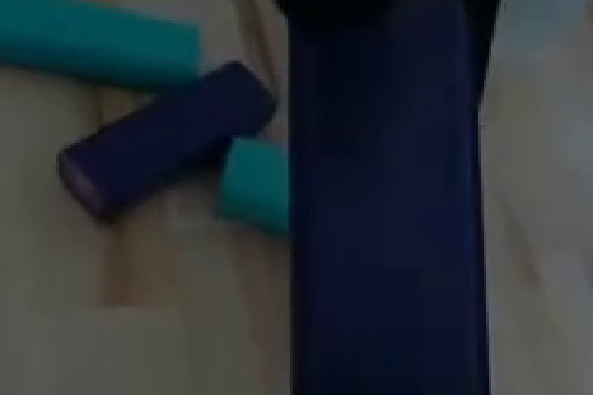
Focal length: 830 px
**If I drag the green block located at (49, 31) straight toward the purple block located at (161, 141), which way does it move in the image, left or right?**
right

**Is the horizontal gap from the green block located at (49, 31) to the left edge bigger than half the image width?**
no

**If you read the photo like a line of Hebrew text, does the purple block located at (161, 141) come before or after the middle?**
after

